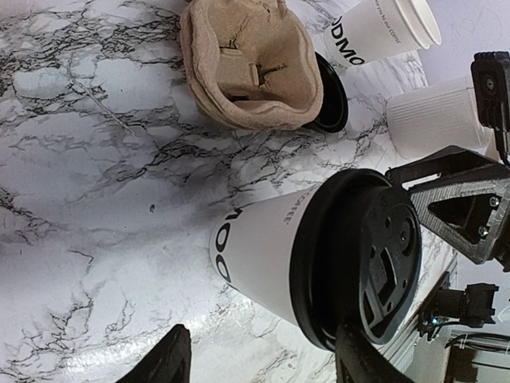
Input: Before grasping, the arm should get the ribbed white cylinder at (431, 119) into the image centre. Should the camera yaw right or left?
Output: right
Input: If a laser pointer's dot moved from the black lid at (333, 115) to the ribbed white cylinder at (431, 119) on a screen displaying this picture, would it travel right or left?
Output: right
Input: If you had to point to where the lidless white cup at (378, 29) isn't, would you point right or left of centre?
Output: left
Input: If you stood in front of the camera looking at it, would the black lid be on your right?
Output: no
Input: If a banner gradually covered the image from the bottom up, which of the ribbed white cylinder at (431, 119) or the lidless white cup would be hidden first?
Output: the ribbed white cylinder
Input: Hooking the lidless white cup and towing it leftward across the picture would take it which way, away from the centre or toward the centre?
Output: toward the centre
